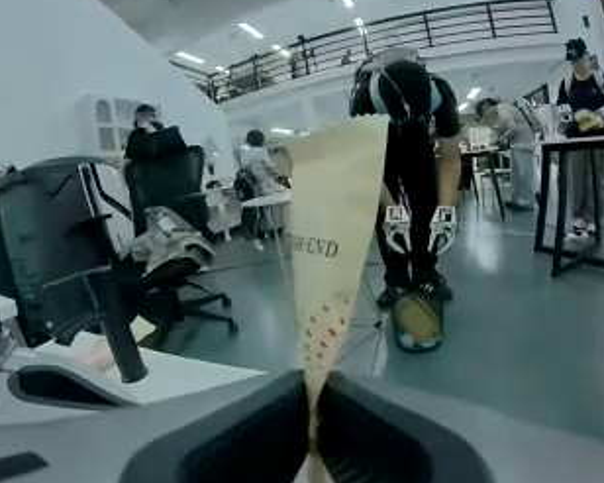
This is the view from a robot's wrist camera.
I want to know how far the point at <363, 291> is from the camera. 1683 mm
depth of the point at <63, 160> 1318 mm
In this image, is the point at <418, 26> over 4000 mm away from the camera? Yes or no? Yes
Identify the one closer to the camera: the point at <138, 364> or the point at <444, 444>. The point at <444, 444>
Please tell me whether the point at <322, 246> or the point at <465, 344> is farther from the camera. The point at <465, 344>
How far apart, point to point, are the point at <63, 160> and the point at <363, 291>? 1802 mm
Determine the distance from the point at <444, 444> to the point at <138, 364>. 480 mm
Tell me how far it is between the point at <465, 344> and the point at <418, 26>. 6336 mm
